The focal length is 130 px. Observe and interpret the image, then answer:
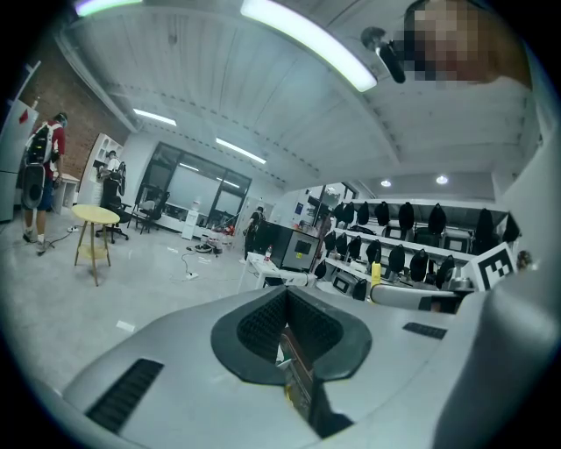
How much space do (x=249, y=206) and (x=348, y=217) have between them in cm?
309.7

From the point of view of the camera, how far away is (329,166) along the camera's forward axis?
110.19 inches

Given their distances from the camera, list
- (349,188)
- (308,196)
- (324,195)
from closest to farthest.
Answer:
(308,196), (324,195), (349,188)

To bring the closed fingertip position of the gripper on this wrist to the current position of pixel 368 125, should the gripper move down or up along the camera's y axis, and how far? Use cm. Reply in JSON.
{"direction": "up", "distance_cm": 139.6}

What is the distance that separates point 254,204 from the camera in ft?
13.389

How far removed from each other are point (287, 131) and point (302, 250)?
2090 mm

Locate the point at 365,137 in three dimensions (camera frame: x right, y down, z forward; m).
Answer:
(1.264, -1.302, 1.611)

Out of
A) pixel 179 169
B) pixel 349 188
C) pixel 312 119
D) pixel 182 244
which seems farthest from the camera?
pixel 349 188

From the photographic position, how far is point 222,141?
234.0 cm

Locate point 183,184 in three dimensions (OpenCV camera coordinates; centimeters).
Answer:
(-308.6, -119.2, 348.4)

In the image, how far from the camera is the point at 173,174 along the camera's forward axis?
10.806 feet

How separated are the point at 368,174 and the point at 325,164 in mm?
957

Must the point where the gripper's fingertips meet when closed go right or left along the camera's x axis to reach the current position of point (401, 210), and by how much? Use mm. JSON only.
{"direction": "right", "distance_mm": 1144}

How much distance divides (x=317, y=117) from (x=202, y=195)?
380.3 cm

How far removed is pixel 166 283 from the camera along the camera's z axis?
134.9 cm

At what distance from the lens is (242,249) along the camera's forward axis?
399.4cm

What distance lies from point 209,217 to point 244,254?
5.395 feet

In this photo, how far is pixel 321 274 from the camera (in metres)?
1.621

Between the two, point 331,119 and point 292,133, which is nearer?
point 331,119

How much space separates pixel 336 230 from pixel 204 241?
353.9cm

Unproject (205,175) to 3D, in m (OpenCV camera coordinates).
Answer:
(-2.463, -1.503, 3.755)

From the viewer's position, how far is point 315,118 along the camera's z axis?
1662 millimetres

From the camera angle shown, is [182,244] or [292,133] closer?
[292,133]

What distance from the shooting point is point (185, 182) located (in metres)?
3.506

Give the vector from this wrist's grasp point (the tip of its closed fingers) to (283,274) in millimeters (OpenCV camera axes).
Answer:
(1, 497, 1254)

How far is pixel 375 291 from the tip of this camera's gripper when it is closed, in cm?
15.6

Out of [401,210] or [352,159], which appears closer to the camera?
[401,210]
